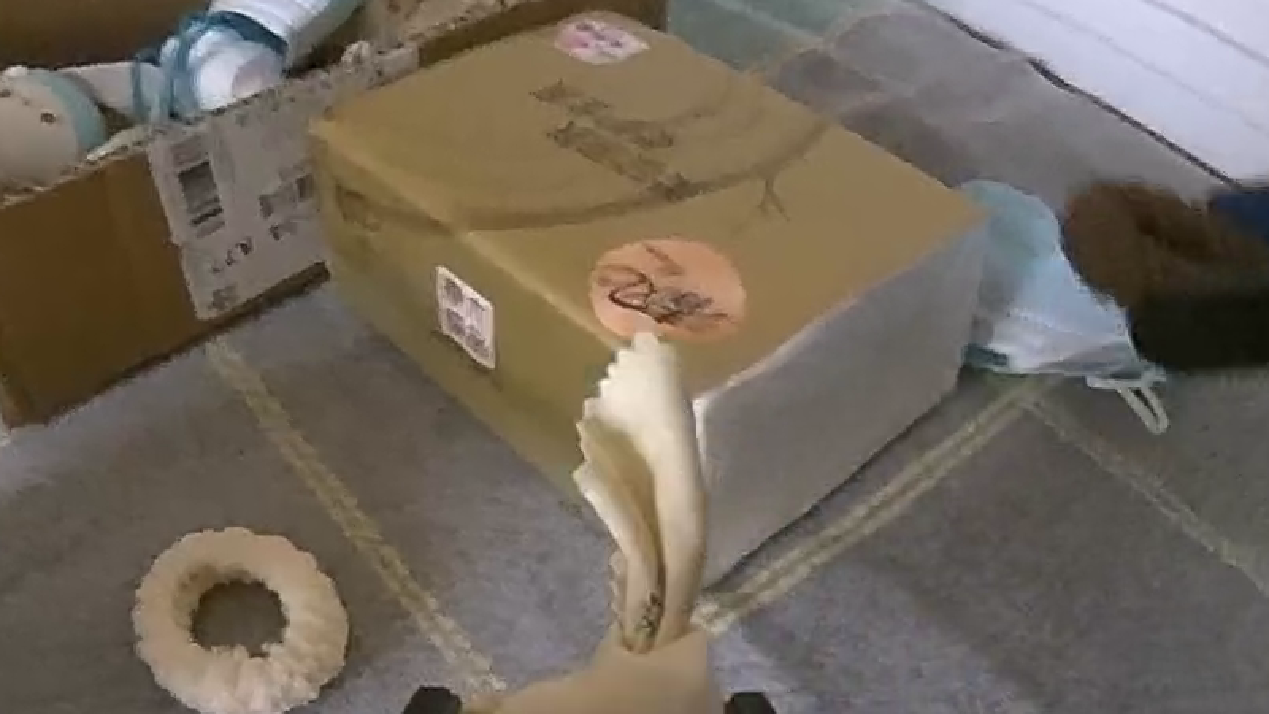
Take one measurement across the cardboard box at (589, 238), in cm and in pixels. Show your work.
Real size ≈ 14.9 cm
Edge pixels: (355, 100), (906, 425)
Size in pixels = √((906 - 355)² + (425 - 100)²) = 640 px
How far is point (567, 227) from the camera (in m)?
0.235
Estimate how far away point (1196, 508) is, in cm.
26.3
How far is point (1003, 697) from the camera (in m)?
0.229
